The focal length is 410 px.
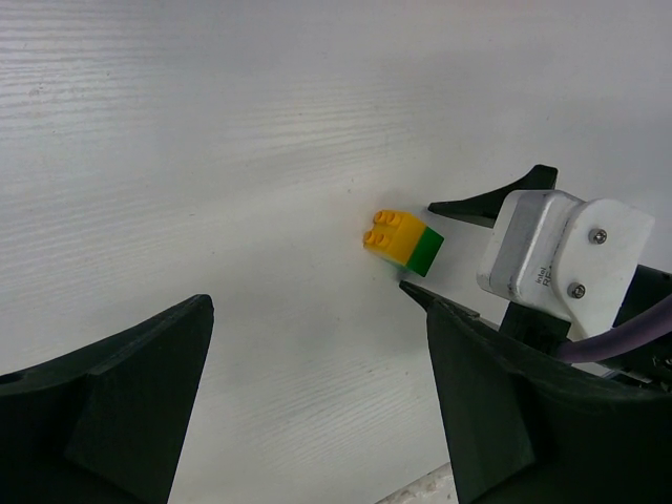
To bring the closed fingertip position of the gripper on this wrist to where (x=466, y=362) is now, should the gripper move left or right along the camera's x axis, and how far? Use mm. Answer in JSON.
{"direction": "right", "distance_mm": 40}

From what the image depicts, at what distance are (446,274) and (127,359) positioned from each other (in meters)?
0.283

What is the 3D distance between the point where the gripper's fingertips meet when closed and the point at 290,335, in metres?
0.140

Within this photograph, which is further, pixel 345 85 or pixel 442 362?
pixel 345 85

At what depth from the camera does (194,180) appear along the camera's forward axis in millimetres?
240

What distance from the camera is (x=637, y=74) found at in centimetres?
40.1

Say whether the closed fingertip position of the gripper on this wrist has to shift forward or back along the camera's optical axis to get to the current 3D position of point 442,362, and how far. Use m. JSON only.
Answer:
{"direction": "back", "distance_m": 0.023}

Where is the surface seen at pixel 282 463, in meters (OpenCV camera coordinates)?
(-0.036, 0.149, 0.296)

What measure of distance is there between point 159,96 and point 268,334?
0.158 meters

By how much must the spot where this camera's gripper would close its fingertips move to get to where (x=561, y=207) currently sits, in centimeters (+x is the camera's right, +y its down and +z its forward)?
(10.0, -3.8, 1.8)

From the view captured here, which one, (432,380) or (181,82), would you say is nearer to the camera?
(181,82)

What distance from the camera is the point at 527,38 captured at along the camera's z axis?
0.332m

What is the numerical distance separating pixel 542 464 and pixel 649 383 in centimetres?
18.1

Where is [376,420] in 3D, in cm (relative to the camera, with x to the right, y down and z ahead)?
(3.6, 13.0, 32.9)

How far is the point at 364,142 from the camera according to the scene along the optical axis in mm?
284

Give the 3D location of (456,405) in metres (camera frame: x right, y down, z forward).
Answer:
(0.034, 0.041, 0.113)

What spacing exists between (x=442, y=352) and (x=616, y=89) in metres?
0.406

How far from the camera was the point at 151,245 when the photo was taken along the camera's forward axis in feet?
0.771

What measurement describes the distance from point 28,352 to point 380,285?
221 mm

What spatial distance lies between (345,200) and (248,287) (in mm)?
89

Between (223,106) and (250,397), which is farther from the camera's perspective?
(250,397)

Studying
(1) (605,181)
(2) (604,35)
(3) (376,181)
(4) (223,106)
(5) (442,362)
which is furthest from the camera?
(1) (605,181)

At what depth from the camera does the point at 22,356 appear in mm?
216

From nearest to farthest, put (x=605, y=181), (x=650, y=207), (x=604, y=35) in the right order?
(x=604, y=35) < (x=605, y=181) < (x=650, y=207)

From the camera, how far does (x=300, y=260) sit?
0.909 ft

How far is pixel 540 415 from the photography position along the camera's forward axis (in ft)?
0.223

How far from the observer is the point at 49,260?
0.703 ft
